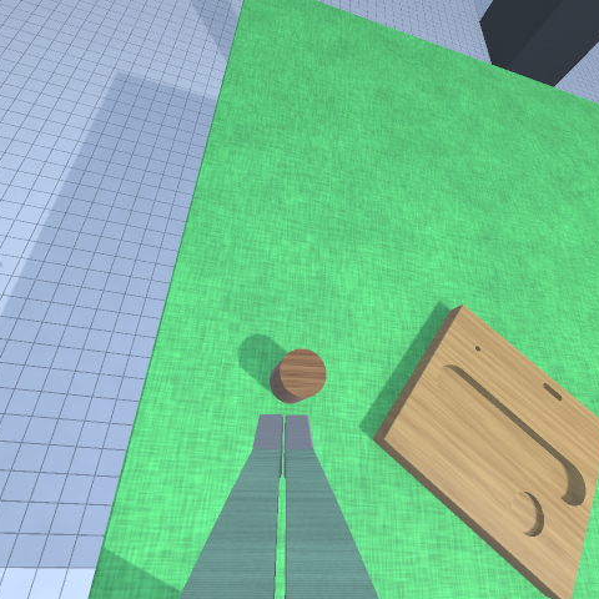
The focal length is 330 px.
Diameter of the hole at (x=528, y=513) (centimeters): 3.2 cm
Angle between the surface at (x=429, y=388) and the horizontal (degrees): 0 deg
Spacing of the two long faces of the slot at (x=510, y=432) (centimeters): 3.6 cm
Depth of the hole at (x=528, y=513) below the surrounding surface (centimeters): 0.5 cm
